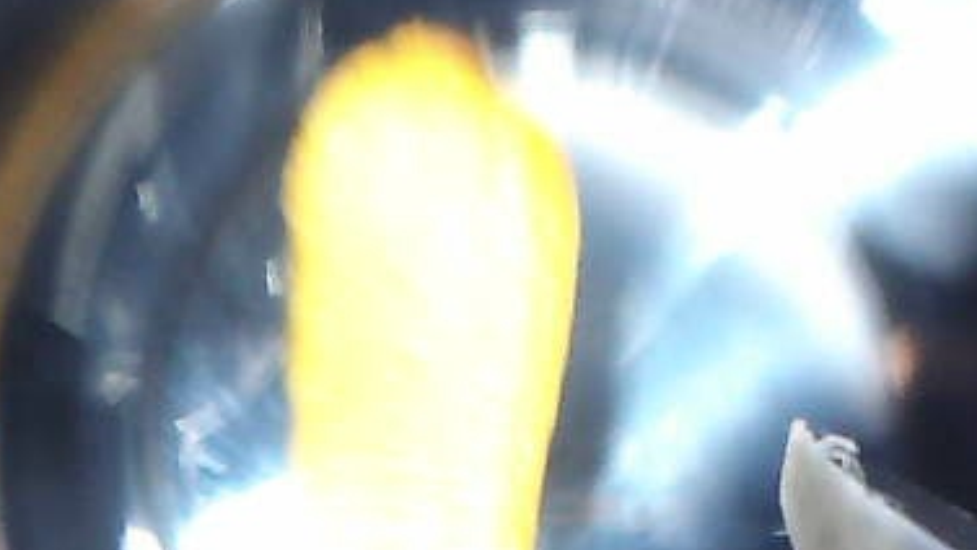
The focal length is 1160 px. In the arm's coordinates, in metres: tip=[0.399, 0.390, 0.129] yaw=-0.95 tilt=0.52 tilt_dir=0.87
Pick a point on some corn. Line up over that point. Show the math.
Corn: at (426, 421)
Spot straight below the gripper: (438, 443)
Offset right in the picture ≈ -0.002 m
Offset up in the picture ≈ 0.003 m
Picture right, in the arm's axes = (cos(yaw), sin(yaw)) = (cos(-0.95), sin(-0.95)) = (0.582, -0.813)
Picture up, in the arm's axes = (-sin(yaw), cos(yaw)) = (0.813, 0.582)
Move = offset right · picture right + offset up · picture up = -0.002 · (0.582, -0.813) + 0.003 · (0.813, 0.582) = (0.001, 0.003) m
New position = tip + move = (0.399, 0.390) + (0.001, 0.003) = (0.400, 0.393) m
Length of the move = √(0.001² + 0.003²) = 0.003 m
Already lined up (within 0.02 m)? 0.003 < 0.02, so yes
